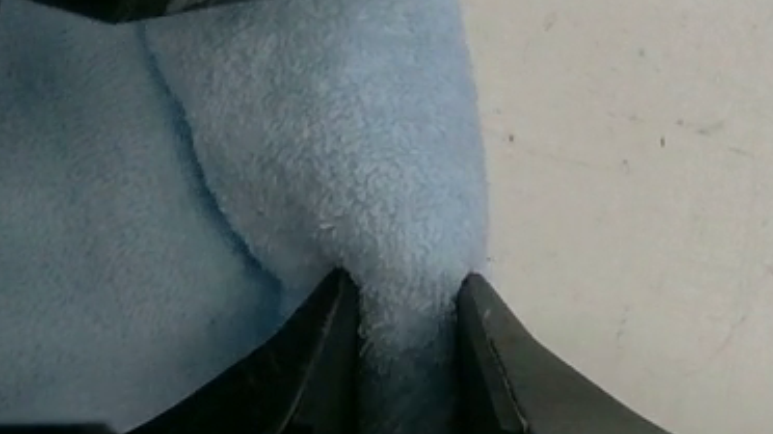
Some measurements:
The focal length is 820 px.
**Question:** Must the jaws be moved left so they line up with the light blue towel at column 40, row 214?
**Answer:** yes

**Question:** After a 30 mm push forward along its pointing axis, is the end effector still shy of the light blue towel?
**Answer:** no

